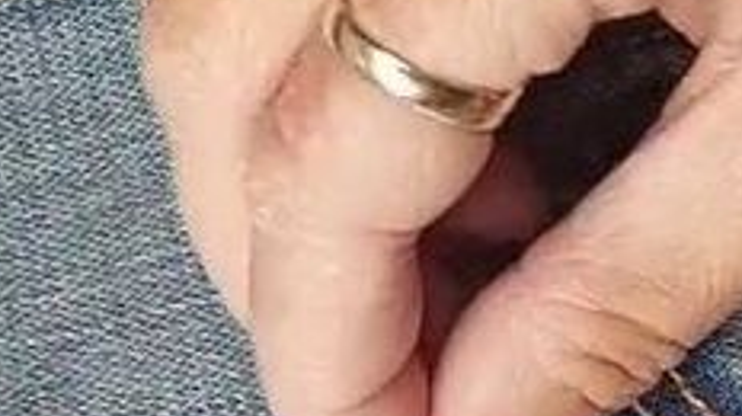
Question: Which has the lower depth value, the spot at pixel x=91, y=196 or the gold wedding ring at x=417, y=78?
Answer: The gold wedding ring at x=417, y=78.

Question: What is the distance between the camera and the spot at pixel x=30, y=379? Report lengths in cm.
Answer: 48.8 centimeters.

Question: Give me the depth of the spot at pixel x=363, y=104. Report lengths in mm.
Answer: 433 millimeters.

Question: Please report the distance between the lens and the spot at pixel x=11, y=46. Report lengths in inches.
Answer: 19.9 inches.

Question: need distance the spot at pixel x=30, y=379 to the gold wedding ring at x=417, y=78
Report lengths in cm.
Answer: 7.8 centimeters.

